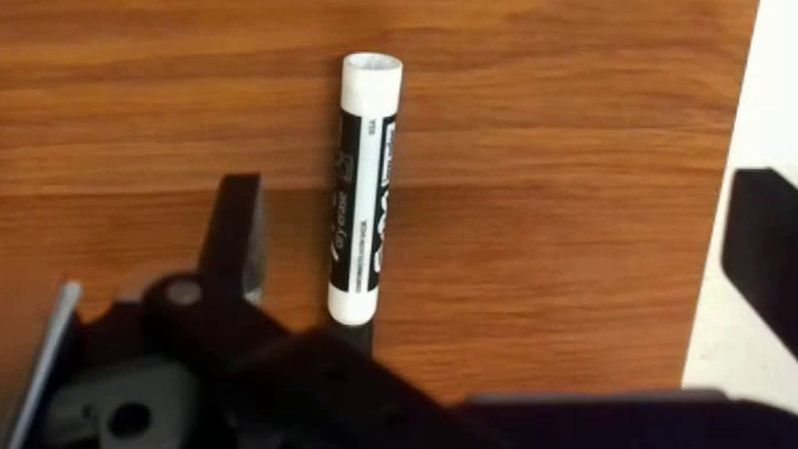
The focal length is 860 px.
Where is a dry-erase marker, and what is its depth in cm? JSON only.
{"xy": [373, 69], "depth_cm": 25.9}
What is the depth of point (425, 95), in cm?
28.1
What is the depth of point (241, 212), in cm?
14.1
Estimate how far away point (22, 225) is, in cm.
28.1
